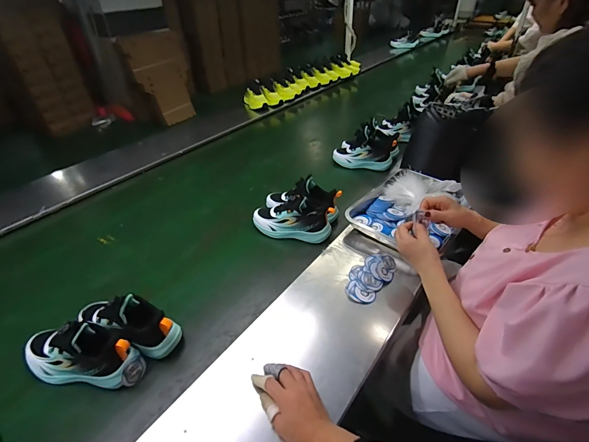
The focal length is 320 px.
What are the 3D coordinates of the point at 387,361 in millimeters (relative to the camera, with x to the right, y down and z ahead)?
(202, 305, 706)

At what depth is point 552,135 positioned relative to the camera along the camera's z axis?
437mm

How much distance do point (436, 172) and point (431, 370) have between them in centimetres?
56.1

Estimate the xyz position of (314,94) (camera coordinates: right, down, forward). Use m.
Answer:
(0.110, -0.684, 1.752)

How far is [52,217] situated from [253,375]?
821 millimetres

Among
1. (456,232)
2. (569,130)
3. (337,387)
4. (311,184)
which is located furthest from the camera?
(311,184)

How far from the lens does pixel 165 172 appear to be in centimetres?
115.6

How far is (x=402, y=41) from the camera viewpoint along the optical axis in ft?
7.956

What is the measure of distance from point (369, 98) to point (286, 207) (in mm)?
1362

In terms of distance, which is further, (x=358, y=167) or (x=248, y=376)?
(x=358, y=167)

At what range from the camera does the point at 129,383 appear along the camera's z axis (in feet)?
1.887

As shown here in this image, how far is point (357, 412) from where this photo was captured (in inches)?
29.42

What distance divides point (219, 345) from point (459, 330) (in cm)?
45.2

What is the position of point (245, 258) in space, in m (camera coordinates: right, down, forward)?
(-0.124, 0.094, 0.826)

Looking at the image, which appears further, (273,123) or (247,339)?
(273,123)

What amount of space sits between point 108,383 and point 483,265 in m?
0.693

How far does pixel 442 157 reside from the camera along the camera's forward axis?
3.068 feet

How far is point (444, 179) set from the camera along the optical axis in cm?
92.4

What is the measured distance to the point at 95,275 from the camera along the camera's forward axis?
2.550 ft

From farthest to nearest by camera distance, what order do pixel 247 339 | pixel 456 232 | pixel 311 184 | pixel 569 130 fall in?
pixel 311 184
pixel 456 232
pixel 247 339
pixel 569 130

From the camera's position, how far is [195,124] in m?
1.999

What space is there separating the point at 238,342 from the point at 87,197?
786mm

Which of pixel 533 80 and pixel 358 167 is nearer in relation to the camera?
pixel 533 80
